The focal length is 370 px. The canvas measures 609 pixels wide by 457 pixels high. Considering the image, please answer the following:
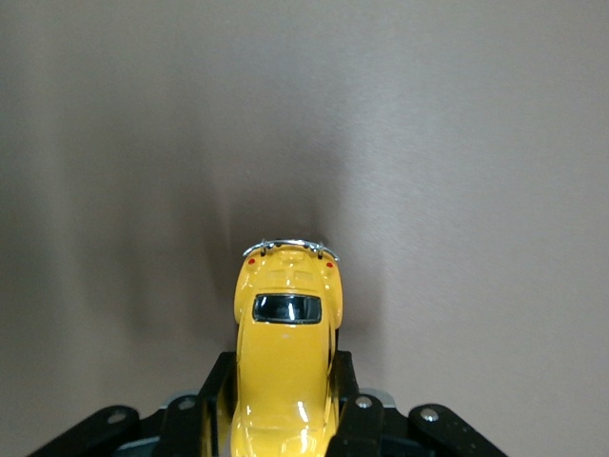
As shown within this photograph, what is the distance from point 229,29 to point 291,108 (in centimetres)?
4.0

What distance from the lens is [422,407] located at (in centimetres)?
11.0

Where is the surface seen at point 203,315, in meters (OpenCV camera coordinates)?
(-0.048, 0.038, 0.170)

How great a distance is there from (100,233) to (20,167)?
4.3 centimetres

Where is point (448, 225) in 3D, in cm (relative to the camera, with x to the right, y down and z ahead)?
(6.3, -0.3, 16.3)

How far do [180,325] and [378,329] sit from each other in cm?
9.2

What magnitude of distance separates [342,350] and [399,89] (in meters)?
0.119

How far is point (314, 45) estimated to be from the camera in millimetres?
151

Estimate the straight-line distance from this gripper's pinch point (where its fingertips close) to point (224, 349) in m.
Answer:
0.031

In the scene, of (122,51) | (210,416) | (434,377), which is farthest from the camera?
(434,377)

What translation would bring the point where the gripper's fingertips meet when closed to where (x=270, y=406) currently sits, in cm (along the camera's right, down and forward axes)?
(-0.3, 0.1, -3.0)

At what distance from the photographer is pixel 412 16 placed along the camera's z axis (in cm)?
14.9

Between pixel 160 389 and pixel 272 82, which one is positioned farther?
pixel 160 389

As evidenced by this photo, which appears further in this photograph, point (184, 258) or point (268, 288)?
point (184, 258)

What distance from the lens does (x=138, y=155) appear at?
0.519 feet

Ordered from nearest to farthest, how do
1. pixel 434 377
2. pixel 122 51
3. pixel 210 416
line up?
pixel 210 416 → pixel 122 51 → pixel 434 377

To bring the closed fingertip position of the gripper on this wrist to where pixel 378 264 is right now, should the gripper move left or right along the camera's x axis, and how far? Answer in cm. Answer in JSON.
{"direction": "right", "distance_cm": 4.2}

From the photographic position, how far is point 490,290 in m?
0.168

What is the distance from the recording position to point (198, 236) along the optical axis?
0.538 ft

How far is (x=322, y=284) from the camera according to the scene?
144 mm

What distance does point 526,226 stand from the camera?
6.43 inches

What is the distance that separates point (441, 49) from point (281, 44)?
2.60 inches

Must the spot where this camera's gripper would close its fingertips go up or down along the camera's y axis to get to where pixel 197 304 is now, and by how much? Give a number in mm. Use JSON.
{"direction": "up", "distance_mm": 29}

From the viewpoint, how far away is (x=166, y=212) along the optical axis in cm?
16.2

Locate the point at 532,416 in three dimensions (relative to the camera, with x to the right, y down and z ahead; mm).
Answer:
(110, 90, 178)

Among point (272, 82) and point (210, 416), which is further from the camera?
point (272, 82)

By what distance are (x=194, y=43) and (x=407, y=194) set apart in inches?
4.31
